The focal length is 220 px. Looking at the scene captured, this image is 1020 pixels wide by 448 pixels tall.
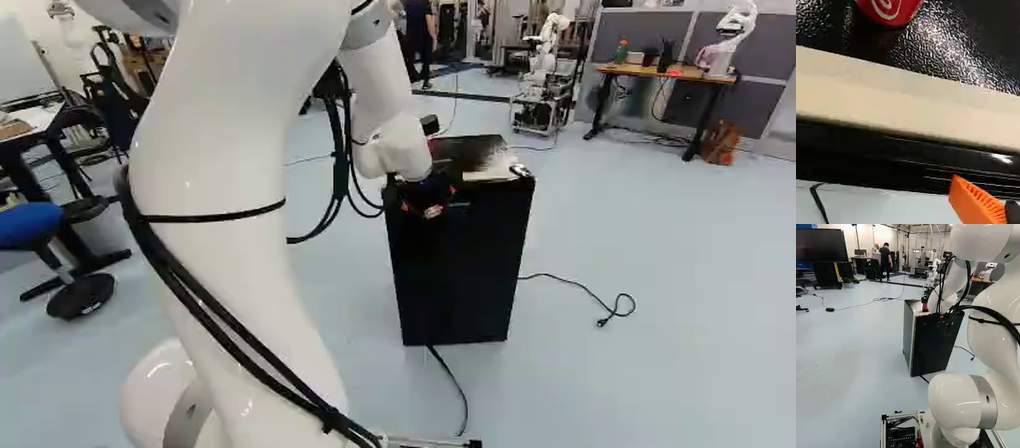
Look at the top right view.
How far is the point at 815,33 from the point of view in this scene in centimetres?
18.0

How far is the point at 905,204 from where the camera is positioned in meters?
0.984

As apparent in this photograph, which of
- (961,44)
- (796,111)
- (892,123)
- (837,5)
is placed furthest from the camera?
(961,44)

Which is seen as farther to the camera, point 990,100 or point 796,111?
point 990,100

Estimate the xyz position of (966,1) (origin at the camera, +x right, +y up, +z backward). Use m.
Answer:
(0.061, 0.119, -0.266)

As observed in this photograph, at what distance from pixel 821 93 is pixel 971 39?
16.8 centimetres

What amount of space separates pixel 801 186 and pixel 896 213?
0.436 m

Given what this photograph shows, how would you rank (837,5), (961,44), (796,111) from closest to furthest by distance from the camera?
(796,111), (837,5), (961,44)

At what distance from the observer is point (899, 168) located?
0.576 ft

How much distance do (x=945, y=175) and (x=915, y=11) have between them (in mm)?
151

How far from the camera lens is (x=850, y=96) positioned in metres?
0.160

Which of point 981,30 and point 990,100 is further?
point 981,30

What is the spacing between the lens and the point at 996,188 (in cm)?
20.0

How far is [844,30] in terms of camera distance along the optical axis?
0.633 ft

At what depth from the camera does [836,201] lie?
845 mm

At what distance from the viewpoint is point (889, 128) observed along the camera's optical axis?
0.167m

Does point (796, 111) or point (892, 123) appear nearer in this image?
point (796, 111)

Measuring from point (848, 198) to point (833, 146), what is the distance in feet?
2.688

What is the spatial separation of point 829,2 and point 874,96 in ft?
0.333

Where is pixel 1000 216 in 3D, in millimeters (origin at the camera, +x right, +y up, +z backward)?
(56, -64, -141)

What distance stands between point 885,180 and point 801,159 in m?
0.068

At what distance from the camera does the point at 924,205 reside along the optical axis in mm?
1023

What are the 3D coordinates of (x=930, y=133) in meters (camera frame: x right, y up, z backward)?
(0.016, -0.017, -0.176)
